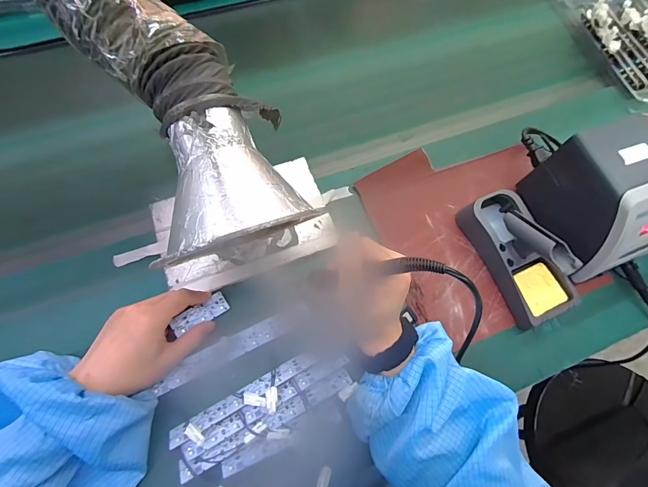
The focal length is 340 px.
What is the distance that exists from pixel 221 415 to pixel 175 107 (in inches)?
12.17

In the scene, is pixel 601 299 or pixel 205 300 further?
pixel 601 299

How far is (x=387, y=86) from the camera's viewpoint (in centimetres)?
57.5

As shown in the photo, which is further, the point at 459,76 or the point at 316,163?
the point at 459,76

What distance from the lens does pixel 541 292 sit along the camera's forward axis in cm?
42.6

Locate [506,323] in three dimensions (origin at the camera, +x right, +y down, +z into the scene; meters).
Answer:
(0.229, 0.100, 0.429)

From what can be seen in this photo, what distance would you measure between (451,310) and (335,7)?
0.578 meters

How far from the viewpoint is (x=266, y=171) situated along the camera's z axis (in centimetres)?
30.8

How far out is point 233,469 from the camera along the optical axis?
0.347 metres

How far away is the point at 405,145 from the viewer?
520 mm

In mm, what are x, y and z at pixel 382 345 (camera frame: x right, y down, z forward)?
(55, 96, 321)

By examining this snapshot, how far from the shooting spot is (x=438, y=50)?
62.3cm

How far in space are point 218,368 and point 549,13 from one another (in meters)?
0.849

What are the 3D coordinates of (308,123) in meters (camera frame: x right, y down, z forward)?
(-0.024, -0.179, 0.512)

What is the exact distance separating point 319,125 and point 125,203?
314 mm

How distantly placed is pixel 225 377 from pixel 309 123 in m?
0.365

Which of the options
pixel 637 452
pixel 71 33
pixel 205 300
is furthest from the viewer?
pixel 637 452

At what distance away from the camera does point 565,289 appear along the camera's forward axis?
16.68 inches

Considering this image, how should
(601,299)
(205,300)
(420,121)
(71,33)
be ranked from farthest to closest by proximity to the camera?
1. (420,121)
2. (601,299)
3. (205,300)
4. (71,33)

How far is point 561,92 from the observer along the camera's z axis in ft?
1.833

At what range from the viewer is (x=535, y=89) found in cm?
56.3

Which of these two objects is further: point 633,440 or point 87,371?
point 633,440

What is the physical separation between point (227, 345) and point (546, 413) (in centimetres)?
65.1
